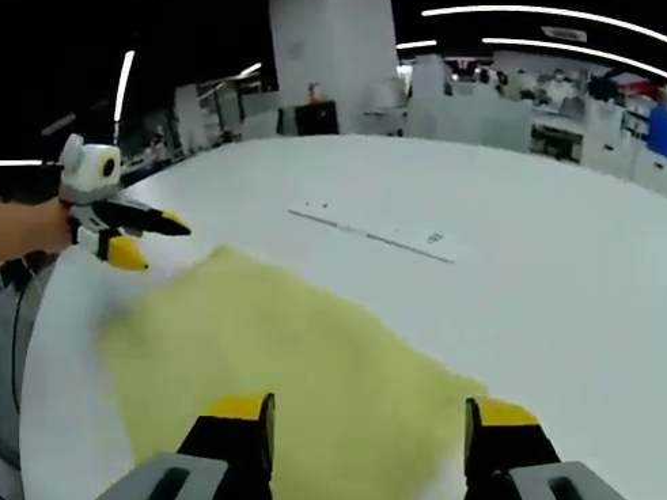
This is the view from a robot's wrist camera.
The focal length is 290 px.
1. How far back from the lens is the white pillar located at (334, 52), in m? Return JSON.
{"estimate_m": 2.385}
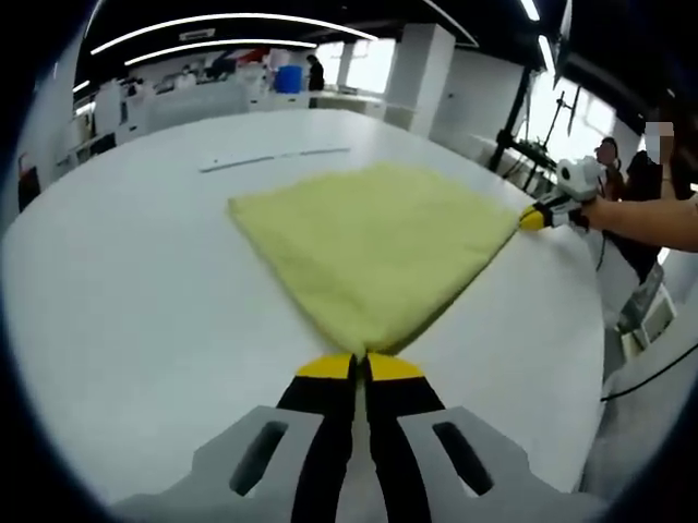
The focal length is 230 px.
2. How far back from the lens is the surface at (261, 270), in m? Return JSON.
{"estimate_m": 0.174}
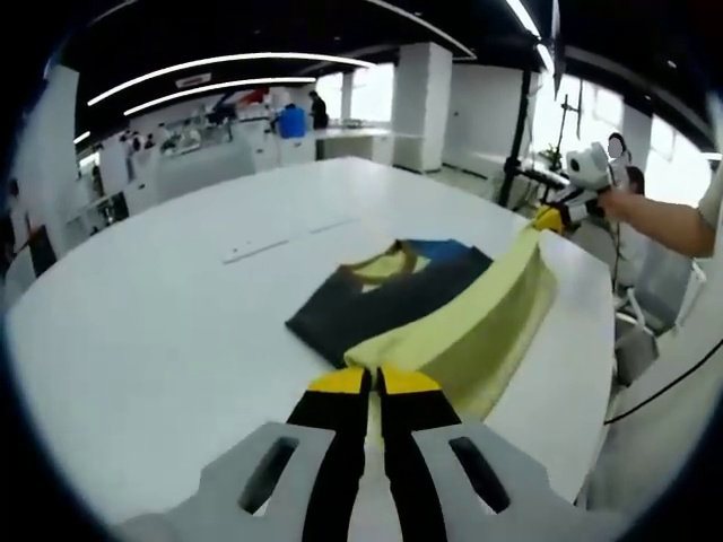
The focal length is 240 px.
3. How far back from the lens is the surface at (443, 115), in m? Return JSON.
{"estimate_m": 3.537}
